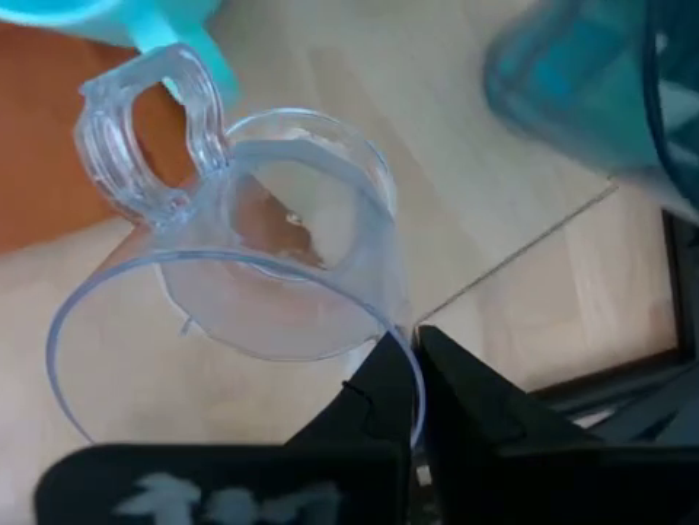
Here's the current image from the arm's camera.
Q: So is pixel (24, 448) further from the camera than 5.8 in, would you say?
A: yes
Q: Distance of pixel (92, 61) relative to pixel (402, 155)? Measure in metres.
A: approx. 0.180 m
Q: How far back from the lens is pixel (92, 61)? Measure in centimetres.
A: approx. 26.1 cm
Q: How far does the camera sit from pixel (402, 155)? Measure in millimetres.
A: approx. 279 mm
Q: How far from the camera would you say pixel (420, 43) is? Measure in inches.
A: approx. 10.2 in
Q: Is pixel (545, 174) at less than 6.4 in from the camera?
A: no
